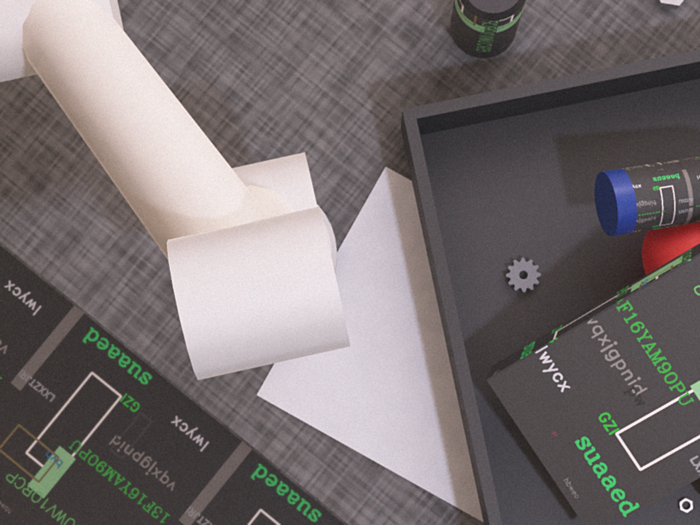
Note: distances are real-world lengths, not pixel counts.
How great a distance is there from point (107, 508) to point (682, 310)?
41.96 inches

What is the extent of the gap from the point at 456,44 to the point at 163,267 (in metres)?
0.293

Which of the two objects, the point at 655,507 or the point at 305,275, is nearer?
the point at 305,275

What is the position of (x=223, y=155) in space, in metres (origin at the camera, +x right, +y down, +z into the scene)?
(-0.101, -0.085, 1.605)

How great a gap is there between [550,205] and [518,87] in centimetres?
11.1

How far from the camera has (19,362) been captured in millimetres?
2375

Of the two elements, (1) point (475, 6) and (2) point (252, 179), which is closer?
(2) point (252, 179)

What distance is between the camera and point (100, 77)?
1.326 metres

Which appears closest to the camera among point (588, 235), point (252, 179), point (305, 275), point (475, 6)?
point (305, 275)

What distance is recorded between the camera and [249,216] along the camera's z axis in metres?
1.205

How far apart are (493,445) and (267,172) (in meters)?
0.322

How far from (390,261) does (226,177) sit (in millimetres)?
370

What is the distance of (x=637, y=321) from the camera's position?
57.79 inches

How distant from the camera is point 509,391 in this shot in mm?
1501

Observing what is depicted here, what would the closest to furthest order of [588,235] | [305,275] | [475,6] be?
[305,275] → [475,6] → [588,235]

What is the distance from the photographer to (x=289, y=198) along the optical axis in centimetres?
137.3

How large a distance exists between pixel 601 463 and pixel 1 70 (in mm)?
525

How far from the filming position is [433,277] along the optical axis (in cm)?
156.9

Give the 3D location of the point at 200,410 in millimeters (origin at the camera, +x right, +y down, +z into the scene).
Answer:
(-176, 173, 2366)

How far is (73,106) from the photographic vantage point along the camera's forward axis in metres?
1.339

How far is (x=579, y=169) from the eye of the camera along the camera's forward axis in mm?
1596

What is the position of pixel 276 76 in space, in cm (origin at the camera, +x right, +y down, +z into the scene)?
(-5.9, -14.9, 161.3)
